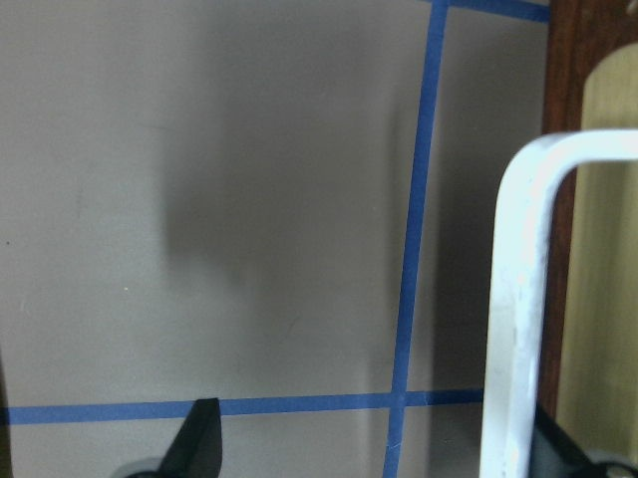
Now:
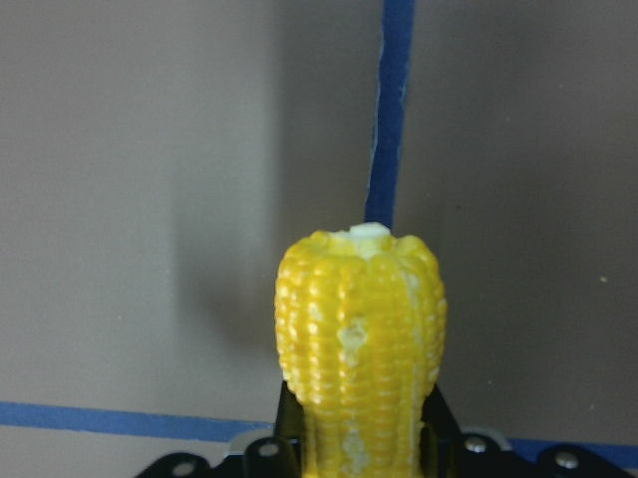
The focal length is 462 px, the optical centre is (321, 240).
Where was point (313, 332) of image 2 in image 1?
out of view
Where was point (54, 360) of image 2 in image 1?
out of view
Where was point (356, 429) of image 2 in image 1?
out of view
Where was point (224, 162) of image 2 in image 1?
out of view
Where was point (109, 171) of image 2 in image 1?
out of view
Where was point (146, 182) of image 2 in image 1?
out of view
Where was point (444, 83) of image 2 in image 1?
out of view
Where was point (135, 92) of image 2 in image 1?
out of view
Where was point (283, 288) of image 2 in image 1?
out of view
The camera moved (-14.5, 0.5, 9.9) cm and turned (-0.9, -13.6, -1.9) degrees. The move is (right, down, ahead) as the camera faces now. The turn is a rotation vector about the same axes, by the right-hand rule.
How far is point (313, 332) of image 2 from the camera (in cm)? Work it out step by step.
In image 1: out of view, so can't triangulate
Depth by eye ≈ 12.4 cm
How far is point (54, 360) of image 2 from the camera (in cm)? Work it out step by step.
In image 1: out of view, so can't triangulate
Depth by eye ≈ 17.5 cm
